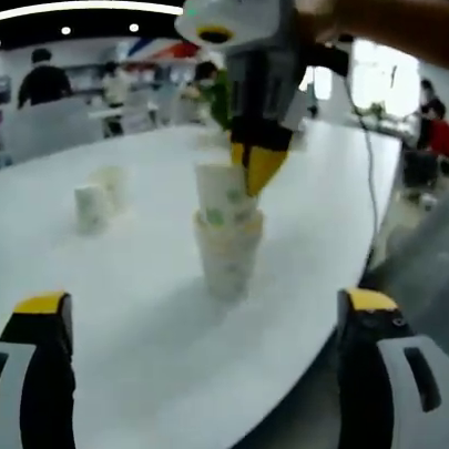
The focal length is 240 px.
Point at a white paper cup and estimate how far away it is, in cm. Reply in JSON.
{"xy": [226, 248], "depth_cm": 21.6}
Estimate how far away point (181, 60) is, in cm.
544.5
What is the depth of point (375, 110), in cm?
311.3
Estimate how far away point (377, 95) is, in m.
3.60
